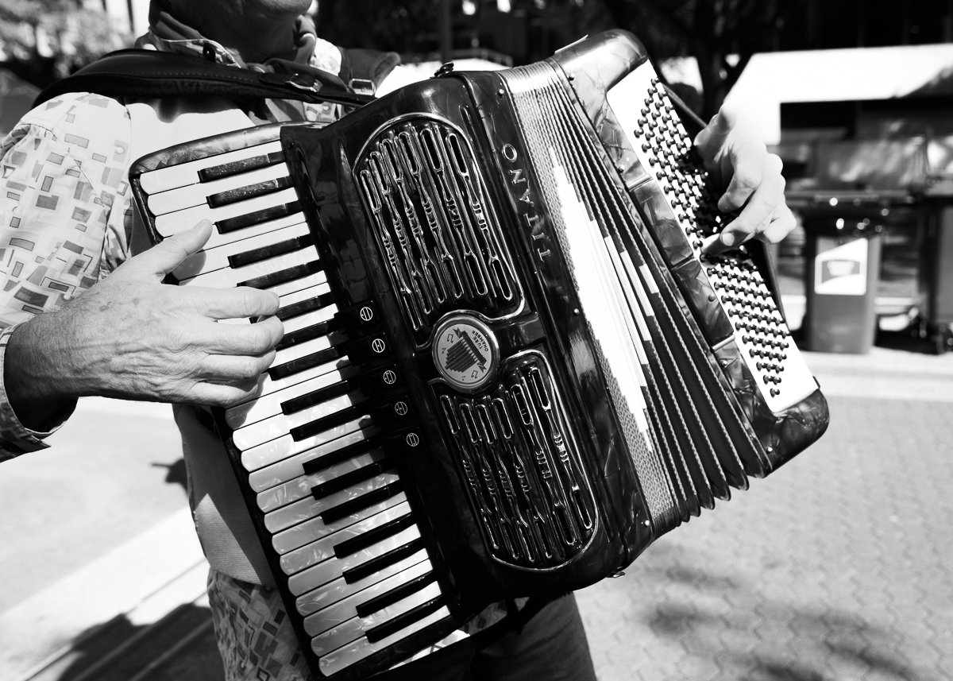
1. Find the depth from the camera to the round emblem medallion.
110.7cm
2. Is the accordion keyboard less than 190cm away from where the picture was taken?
yep
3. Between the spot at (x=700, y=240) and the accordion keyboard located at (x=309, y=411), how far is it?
41.2cm
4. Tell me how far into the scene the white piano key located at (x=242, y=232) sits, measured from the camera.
111.9cm
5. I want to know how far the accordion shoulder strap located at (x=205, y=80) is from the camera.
117.4cm
